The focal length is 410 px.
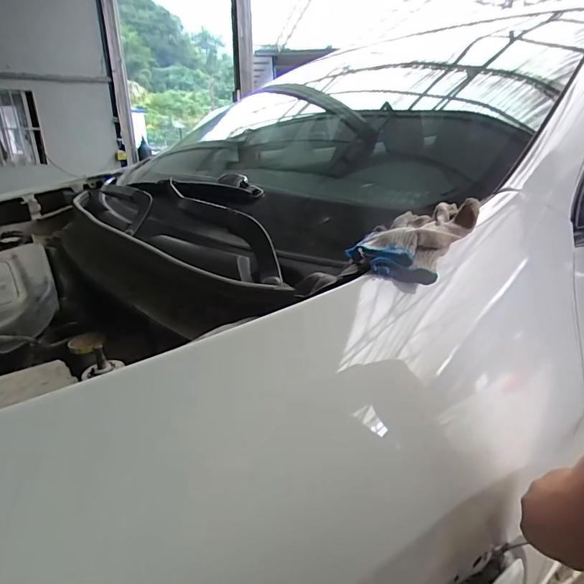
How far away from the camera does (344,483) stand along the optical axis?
47.6 centimetres

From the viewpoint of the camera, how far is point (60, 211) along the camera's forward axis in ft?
4.80

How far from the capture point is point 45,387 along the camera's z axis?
574mm

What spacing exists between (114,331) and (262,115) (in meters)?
1.50

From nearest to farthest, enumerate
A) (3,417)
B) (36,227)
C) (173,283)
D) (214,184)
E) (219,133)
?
1. (3,417)
2. (173,283)
3. (214,184)
4. (36,227)
5. (219,133)

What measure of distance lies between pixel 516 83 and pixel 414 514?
1377 millimetres

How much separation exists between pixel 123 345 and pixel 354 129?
68.31 inches

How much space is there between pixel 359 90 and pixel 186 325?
1.60m

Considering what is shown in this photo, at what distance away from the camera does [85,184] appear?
1608 mm

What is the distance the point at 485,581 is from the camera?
483 millimetres

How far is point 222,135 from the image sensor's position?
6.911 ft

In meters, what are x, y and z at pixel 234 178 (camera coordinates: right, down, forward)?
(-0.116, -0.227, 0.815)

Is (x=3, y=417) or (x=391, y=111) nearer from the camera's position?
(x=3, y=417)

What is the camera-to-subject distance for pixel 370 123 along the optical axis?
1.94 meters

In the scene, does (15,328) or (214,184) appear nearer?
(15,328)

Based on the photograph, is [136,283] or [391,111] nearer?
[136,283]

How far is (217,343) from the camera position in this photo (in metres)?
0.36

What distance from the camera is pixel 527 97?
5.248ft

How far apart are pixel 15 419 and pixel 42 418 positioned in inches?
0.69

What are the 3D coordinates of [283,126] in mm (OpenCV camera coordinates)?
(-43, -796, 1959)

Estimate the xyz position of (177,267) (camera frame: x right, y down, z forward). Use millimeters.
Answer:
(-176, -37, 626)

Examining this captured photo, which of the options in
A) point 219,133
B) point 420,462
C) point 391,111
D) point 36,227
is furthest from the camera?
point 219,133

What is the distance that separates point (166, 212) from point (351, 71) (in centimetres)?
121.1
